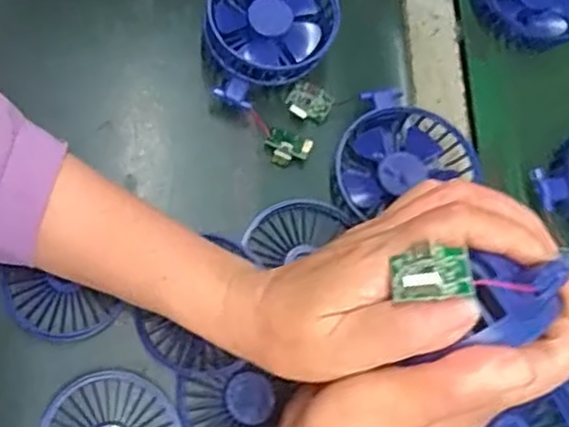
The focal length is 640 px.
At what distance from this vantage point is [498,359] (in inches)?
11.43

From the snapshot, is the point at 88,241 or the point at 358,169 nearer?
the point at 88,241

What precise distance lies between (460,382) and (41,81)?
0.340 metres

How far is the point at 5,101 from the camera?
368 millimetres

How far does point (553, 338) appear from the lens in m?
0.322

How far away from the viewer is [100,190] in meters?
0.364

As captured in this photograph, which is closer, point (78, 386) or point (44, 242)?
point (44, 242)

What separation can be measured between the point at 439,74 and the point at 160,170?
8.60 inches

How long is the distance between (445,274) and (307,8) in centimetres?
24.2

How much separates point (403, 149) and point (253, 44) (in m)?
0.125

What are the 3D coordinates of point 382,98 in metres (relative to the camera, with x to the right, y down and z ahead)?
(0.065, -0.082, 0.467)

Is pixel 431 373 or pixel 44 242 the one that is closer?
pixel 431 373

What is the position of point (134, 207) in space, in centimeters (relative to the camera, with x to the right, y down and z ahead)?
(-8.6, -0.3, 36.3)

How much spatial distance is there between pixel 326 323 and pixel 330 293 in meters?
0.013

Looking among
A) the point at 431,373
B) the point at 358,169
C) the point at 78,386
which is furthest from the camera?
the point at 358,169

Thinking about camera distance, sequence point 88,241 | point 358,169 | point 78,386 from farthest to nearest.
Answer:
1. point 358,169
2. point 78,386
3. point 88,241

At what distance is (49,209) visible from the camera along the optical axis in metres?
0.349

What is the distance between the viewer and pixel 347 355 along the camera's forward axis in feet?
1.011

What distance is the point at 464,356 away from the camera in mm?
296

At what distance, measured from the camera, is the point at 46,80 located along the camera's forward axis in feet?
1.506

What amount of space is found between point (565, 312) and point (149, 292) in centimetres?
19.0

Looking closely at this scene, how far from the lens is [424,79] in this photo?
0.501m

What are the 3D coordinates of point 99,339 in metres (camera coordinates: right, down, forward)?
(-0.120, 0.081, 0.418)
